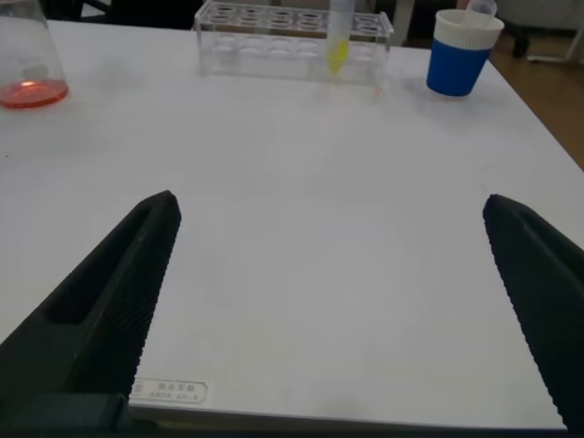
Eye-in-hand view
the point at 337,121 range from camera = 45.0 centimeters.
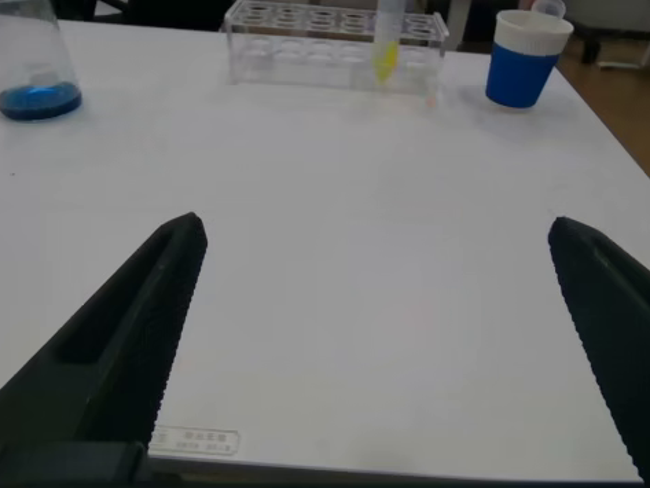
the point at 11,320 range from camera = 26.8 centimeters.
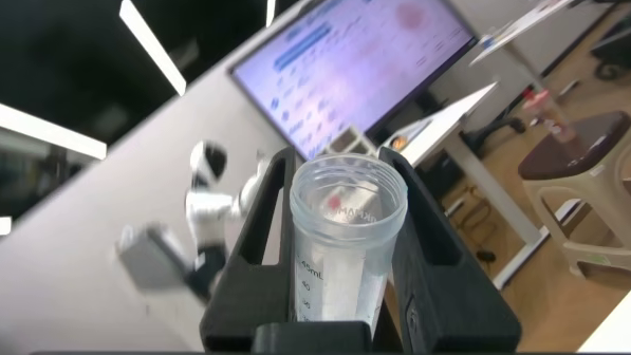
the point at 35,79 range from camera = 326.6 centimeters.
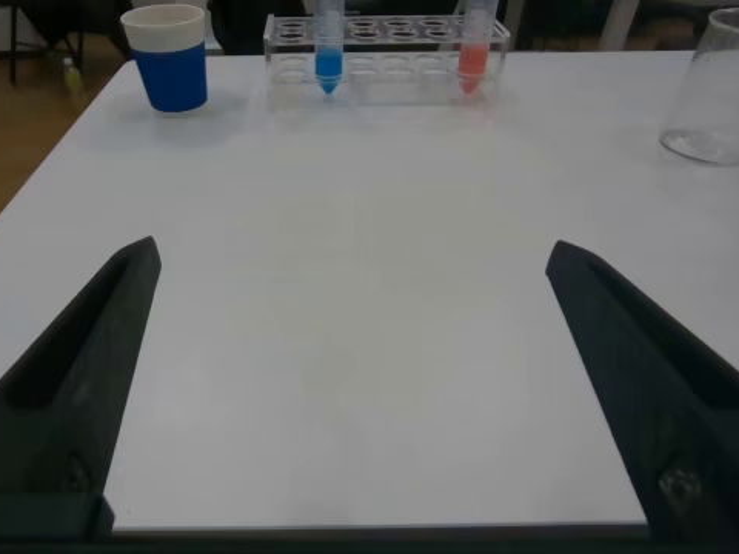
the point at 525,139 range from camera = 48.1 centimeters.
